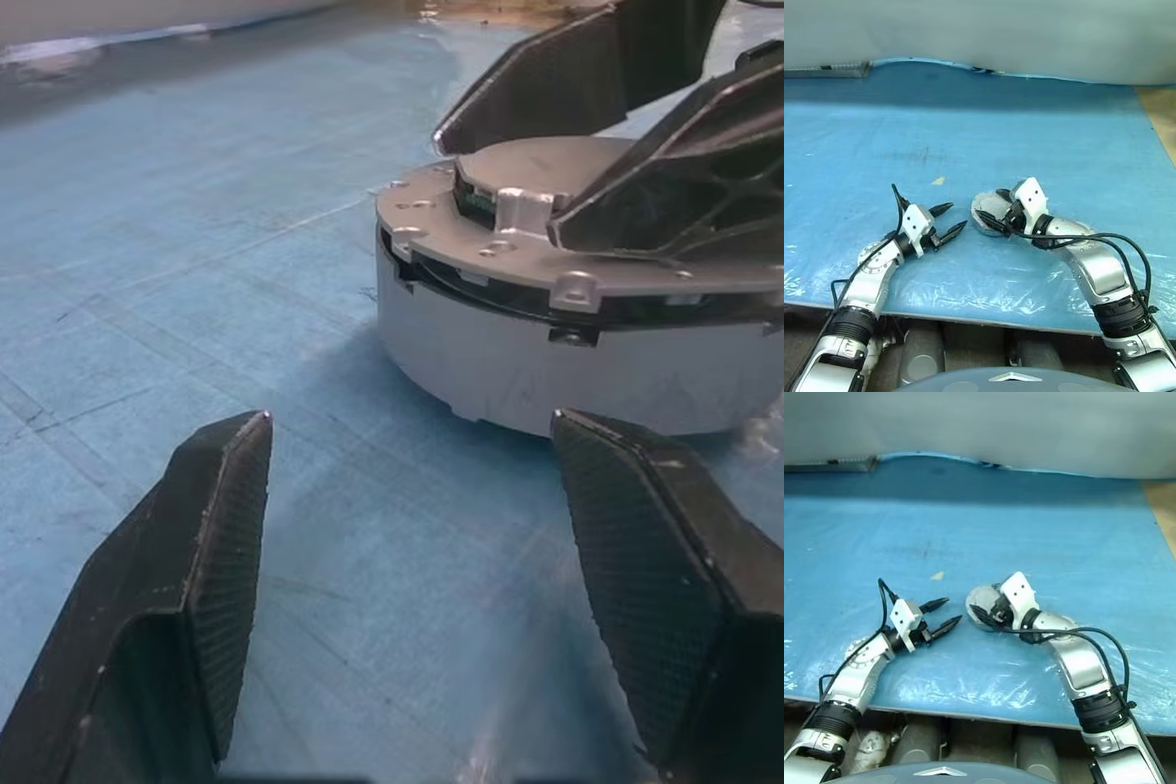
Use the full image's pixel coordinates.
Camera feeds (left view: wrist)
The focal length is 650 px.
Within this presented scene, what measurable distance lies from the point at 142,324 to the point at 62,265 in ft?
0.193

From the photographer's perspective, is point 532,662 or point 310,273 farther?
point 310,273

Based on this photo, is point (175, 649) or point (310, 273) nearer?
point (175, 649)

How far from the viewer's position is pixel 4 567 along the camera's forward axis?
0.113 meters

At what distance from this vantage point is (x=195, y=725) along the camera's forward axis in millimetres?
66

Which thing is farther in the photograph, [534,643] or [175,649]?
[534,643]

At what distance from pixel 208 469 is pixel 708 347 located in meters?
0.084

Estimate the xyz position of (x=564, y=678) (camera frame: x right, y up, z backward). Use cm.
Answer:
(2.6, -4.3, -9.7)

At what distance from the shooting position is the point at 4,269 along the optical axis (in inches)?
8.40

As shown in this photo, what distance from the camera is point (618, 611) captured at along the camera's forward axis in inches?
3.49

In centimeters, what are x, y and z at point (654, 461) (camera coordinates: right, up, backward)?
(3.2, -0.9, -8.1)

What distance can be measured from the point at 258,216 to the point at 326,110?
0.162m

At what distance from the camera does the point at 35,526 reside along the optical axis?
12.0 cm

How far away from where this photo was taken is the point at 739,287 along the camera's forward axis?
4.08 inches

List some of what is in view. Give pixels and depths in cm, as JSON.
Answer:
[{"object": "motor housing", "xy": [592, 352], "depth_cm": 11.1}]

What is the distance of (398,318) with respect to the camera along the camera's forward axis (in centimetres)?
13.6

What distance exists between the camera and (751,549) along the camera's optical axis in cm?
6.8

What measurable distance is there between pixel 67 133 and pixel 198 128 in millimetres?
77
